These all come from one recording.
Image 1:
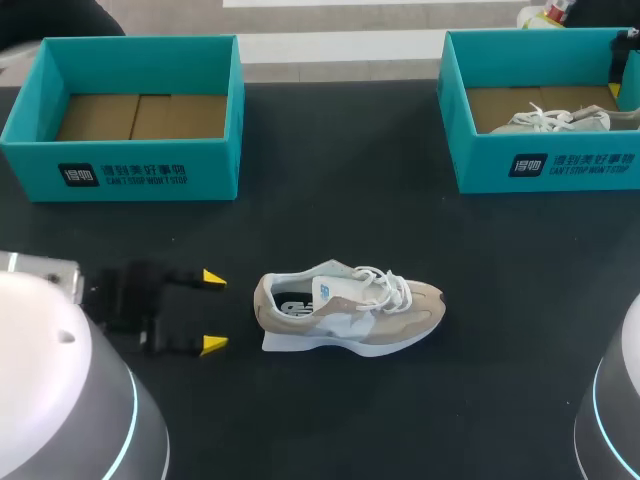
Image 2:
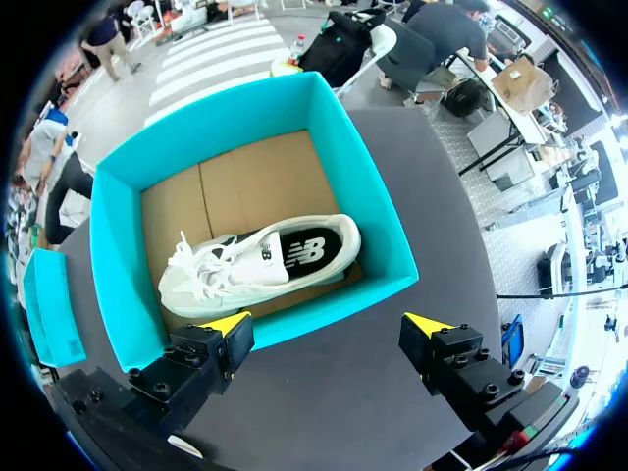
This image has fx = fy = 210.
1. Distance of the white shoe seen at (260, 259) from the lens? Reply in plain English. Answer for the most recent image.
Around 20.3 cm.
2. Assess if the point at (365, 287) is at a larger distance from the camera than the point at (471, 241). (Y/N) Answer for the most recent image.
N
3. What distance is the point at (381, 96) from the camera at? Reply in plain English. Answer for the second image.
140.1 cm, roughly.
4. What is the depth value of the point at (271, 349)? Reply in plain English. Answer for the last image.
About 28.1 cm.
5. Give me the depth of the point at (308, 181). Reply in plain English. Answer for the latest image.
33.0 cm from the camera.
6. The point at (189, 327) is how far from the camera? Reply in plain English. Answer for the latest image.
7.2 cm, roughly.
